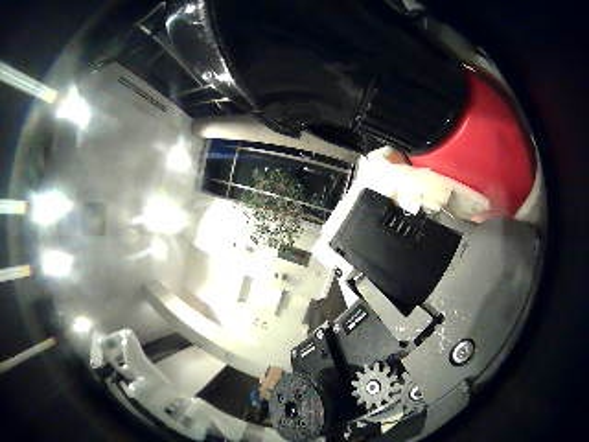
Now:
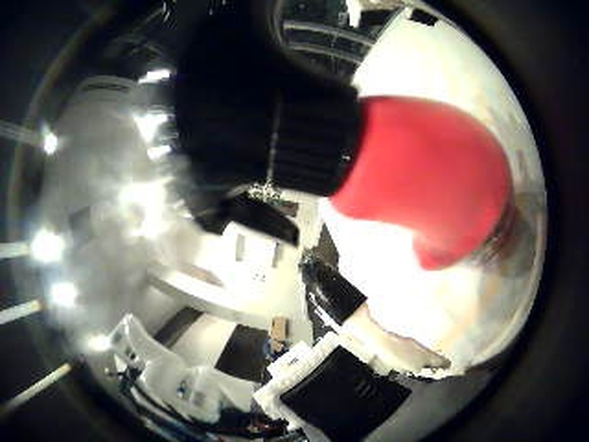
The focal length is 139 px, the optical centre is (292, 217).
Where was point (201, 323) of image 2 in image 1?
[188, 354]
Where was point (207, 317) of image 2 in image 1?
[195, 350]
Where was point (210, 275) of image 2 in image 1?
[209, 309]
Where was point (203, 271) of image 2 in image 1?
[202, 304]
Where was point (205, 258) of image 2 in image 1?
[207, 291]
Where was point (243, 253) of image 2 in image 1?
[247, 295]
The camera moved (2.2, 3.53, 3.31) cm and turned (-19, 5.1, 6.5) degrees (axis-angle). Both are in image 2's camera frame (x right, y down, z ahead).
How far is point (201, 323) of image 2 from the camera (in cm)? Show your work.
Match in image 1: (188, 354)
Lens distortion: too large to triangulate
Estimated depth ≈ 309.7 cm
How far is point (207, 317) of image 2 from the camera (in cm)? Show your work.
Match in image 1: (195, 350)
Lens distortion: too large to triangulate
Estimated depth ≈ 336.4 cm
